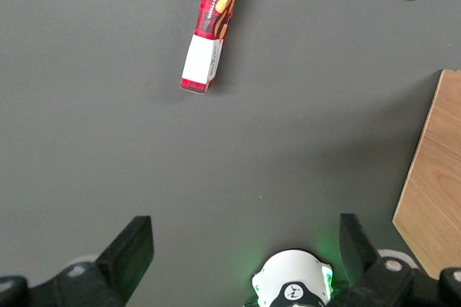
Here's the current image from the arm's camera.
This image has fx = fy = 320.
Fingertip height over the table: 48.1 cm.
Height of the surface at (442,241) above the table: 17.0 cm.
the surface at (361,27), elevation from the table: 0.0 cm.
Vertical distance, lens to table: 62.6 cm.
